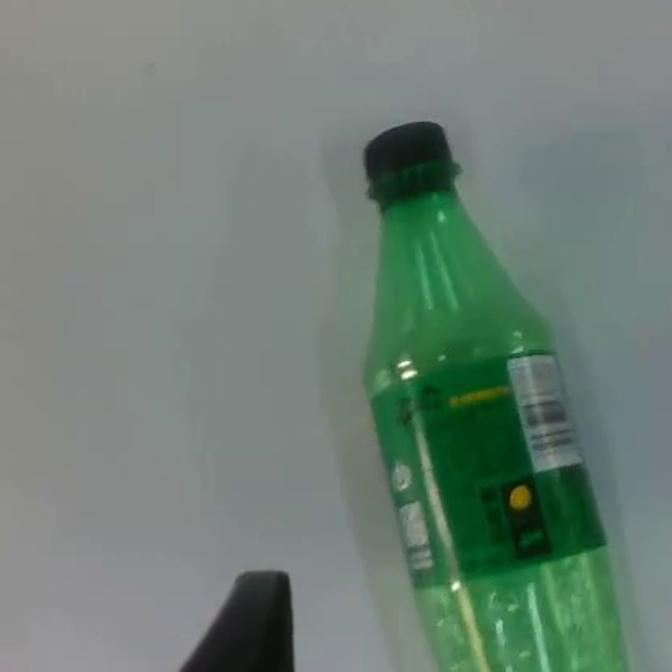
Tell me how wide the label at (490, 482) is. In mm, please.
~56 mm
